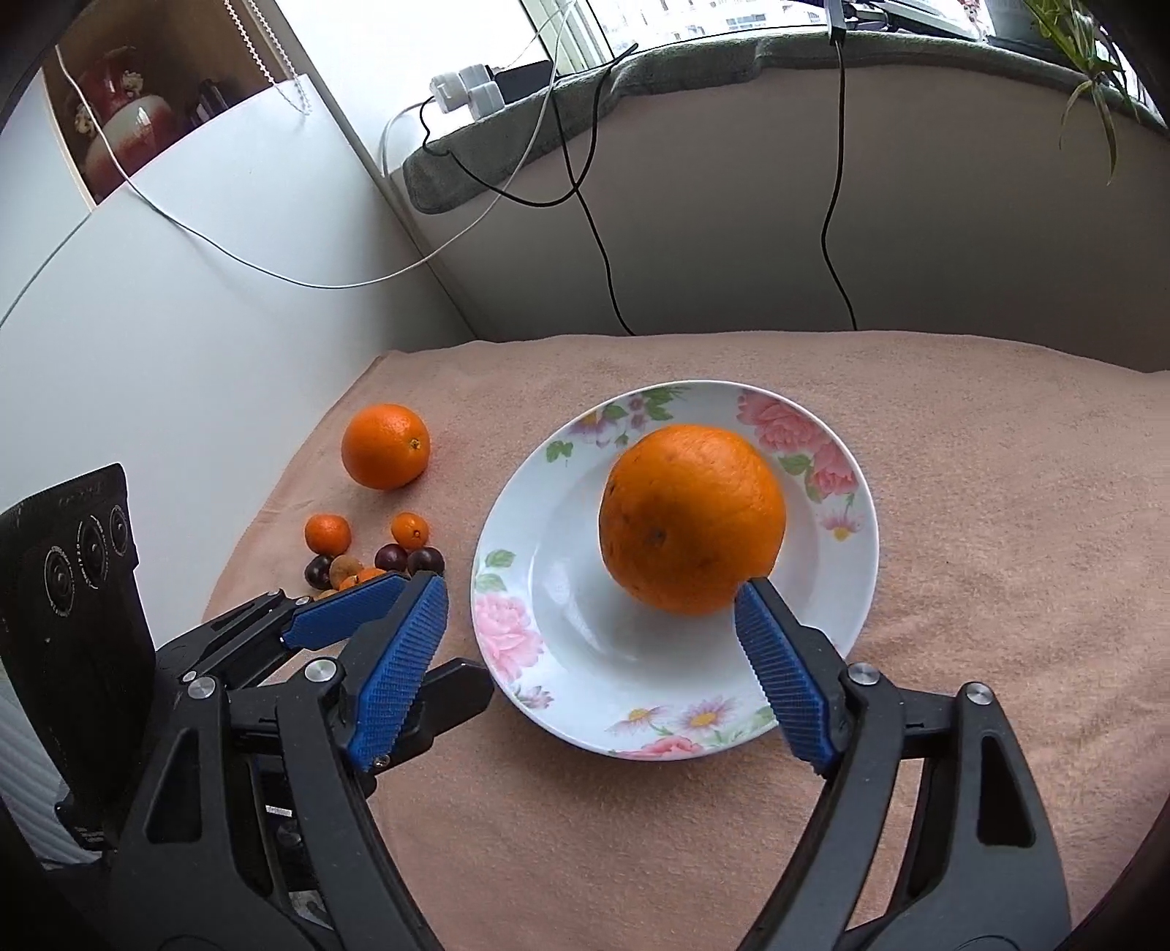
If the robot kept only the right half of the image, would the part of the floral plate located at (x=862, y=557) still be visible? yes
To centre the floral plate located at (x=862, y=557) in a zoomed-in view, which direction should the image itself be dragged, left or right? left
